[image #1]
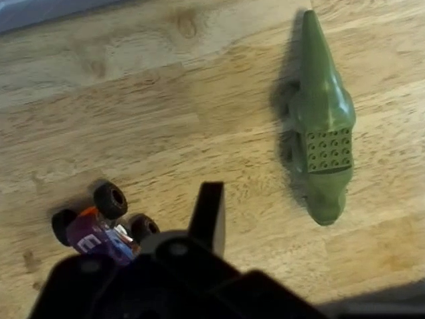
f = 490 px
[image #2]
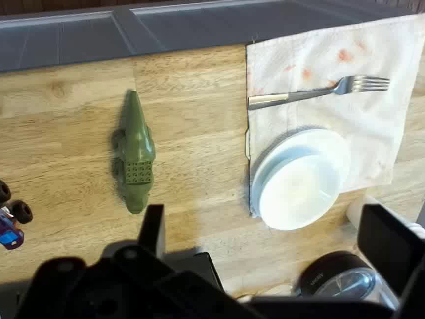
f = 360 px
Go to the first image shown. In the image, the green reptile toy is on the right.
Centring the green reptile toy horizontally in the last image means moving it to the right.
